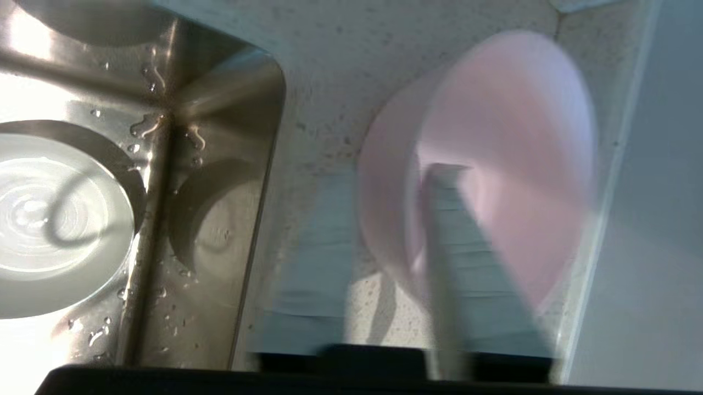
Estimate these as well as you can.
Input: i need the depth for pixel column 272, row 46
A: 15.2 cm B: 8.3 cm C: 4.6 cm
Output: A
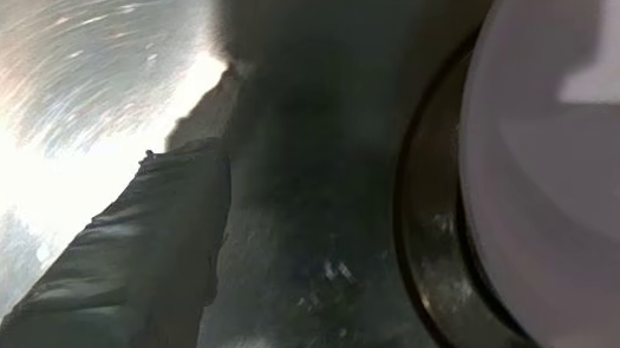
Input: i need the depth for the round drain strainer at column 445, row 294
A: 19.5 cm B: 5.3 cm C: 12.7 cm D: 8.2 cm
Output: A
